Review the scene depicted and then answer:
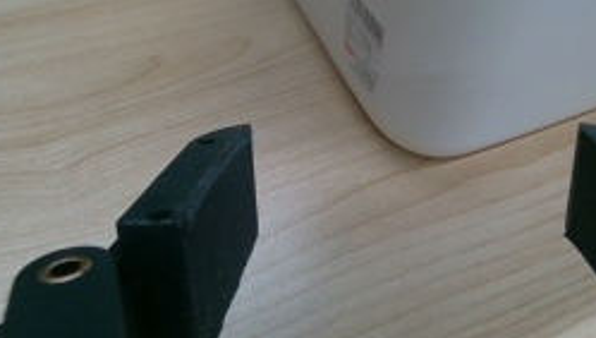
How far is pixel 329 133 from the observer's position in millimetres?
227

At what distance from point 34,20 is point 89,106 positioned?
6.3cm

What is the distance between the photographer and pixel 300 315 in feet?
0.606

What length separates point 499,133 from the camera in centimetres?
20.6

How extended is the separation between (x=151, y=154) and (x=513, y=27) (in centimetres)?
14.6

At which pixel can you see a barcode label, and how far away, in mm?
(369,41), 186 mm

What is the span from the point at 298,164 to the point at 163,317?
14.5 centimetres

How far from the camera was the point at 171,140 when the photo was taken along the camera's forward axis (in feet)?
0.728

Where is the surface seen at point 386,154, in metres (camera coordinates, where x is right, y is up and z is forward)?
(0.038, 0.006, 0.221)

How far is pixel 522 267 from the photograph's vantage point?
195mm

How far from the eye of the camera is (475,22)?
5.79 inches

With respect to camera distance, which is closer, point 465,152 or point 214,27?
point 465,152

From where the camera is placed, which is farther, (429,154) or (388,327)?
(429,154)

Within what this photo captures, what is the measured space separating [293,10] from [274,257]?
0.136 m

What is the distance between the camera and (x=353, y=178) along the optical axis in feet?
0.704

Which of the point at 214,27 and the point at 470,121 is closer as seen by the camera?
the point at 470,121

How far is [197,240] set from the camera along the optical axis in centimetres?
7.5

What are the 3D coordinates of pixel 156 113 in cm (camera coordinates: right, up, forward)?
(-5.9, 2.4, 22.9)
